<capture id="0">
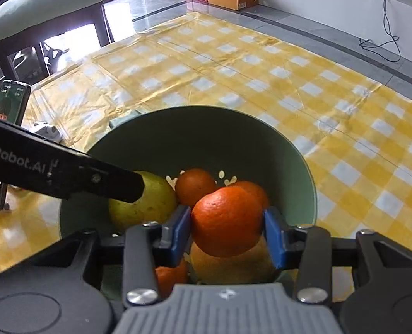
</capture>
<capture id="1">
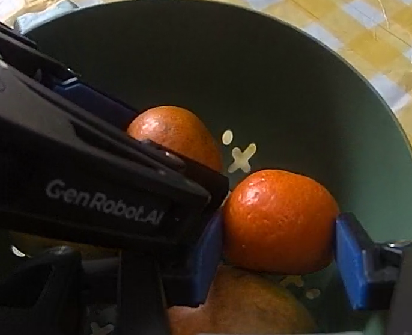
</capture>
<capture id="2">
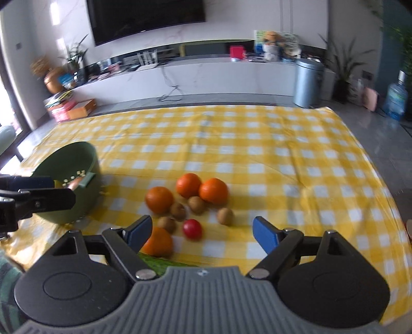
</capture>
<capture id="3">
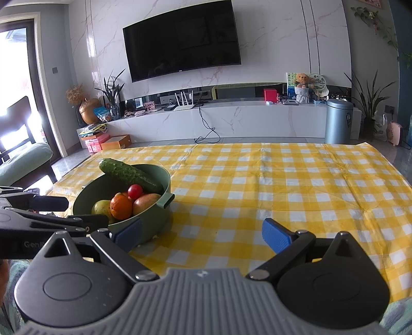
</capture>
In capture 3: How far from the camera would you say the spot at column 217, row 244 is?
29 centimeters

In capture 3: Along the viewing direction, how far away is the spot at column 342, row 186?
35 centimeters

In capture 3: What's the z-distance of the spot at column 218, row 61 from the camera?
160 centimeters

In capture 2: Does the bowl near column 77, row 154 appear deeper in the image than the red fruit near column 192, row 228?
Yes

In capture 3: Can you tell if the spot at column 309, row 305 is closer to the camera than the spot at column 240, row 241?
Yes

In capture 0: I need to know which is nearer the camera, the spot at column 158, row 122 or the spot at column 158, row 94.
The spot at column 158, row 122

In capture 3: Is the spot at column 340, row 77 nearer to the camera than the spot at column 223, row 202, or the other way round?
The spot at column 223, row 202

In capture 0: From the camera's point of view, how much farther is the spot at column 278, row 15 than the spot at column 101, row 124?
122 centimeters

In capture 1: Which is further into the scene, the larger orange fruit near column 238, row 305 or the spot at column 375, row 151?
The spot at column 375, row 151

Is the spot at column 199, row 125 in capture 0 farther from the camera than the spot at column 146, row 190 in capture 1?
Yes

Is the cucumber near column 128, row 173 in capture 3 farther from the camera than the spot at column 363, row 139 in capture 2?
No

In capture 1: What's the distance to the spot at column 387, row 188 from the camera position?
16 centimeters

